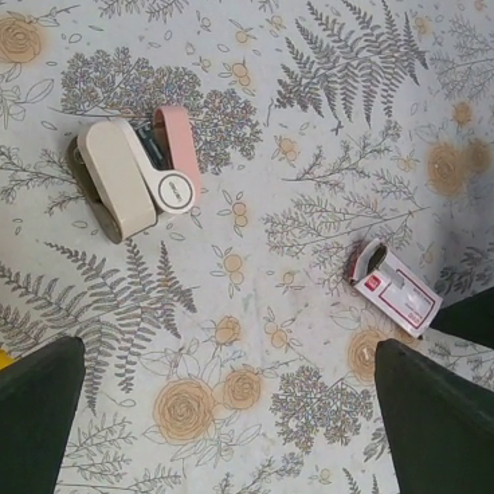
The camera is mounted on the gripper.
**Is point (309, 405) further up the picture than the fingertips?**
no

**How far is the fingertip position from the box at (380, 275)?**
250 millimeters

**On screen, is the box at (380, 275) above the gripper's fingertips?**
yes

